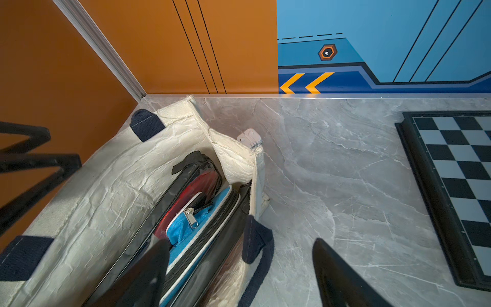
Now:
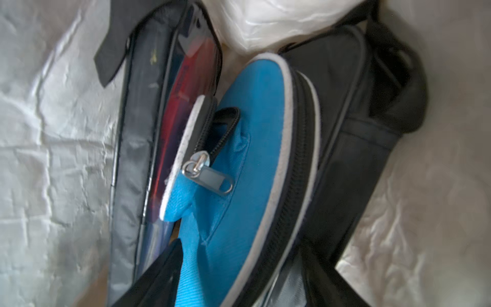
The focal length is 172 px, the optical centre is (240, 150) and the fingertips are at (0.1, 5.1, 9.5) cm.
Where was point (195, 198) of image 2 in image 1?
[183, 224]
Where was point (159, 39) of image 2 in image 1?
[193, 168]
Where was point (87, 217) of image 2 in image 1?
[128, 231]
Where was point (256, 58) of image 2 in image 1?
[228, 186]
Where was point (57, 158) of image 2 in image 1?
[139, 198]
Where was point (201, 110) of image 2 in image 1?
[197, 196]
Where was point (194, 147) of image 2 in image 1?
[190, 206]
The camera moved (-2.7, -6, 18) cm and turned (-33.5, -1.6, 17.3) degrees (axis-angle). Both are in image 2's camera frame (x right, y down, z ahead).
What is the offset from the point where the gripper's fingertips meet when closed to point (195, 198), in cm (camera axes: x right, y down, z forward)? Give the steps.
Same point in image 1: (183, 224)
Lens distortion: small, but non-square pixels can throw off triangulation
Depth ≈ 10.5 cm
Right of the camera ≈ -2.7 cm
Down from the camera ≈ 2.7 cm
From the fingertips = (right, down, depth) - fingertips = (-2.7, 2.7, 10.5) - (0.1, 5.1, 9.5) = (-2.8, -2.4, 1.0) cm
If I closed now, would that point be between the fingertips? no
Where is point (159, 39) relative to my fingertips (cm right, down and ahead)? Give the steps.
Same point in image 1: (193, 168)
Lens distortion: small, but non-square pixels can throw off triangulation
Depth ≈ 8.9 cm
Right of the camera ≈ -4.2 cm
Down from the camera ≈ -5.4 cm
From the fingertips = (right, down, depth) - fingertips = (-4.2, -5.4, 8.9) - (0.1, 5.1, 9.5) = (-4.3, -10.5, -0.6) cm
If I closed now, would that point be between the fingertips? no
